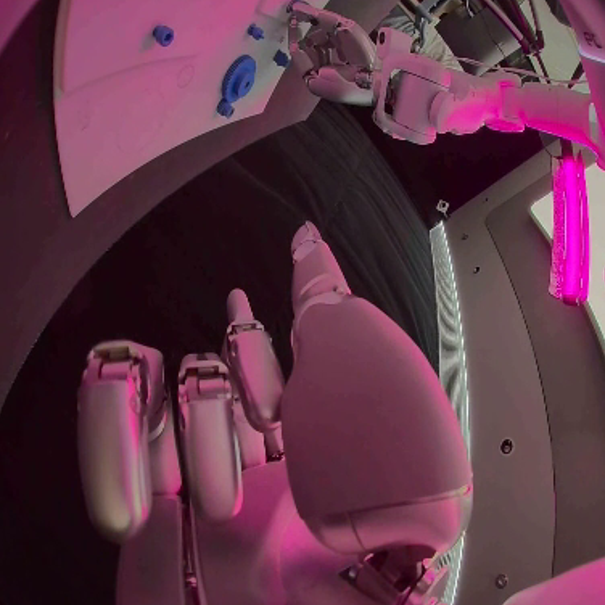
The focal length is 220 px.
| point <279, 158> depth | 36 inches |
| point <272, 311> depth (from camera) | 25 inches |
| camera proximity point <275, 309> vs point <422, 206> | point <275, 309> |
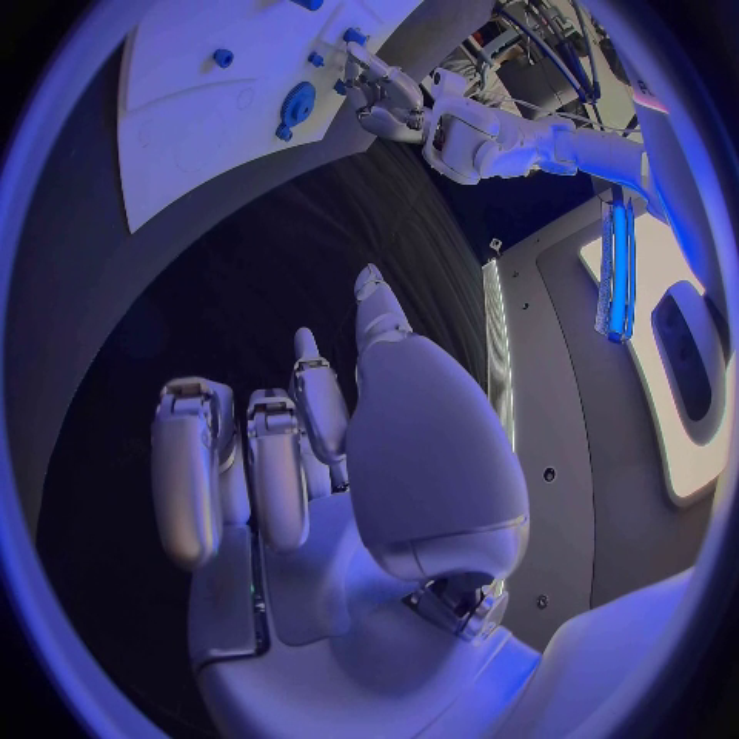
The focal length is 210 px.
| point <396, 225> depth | 44 inches |
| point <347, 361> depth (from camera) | 26 inches |
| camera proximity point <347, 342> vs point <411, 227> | point <347, 342> |
